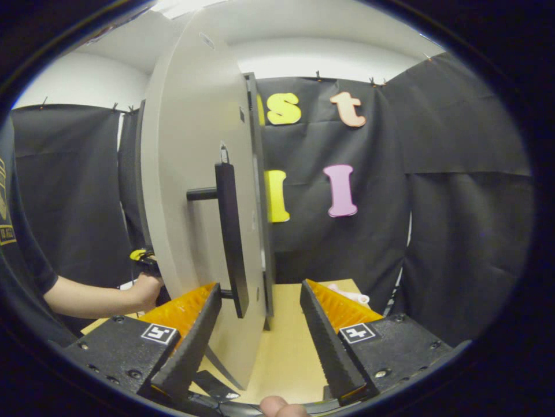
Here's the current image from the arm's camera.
The 3D distance between the light wooden table seen at [291, 341] and the point at [294, 167] comes to 89.1cm.
The camera is separated from the light wooden table seen at [291, 341] by 46.2cm.
The camera is separated from the point at [199, 314] by 9.3cm.
The scene depth at the point at [402, 163] is 87.7cm.
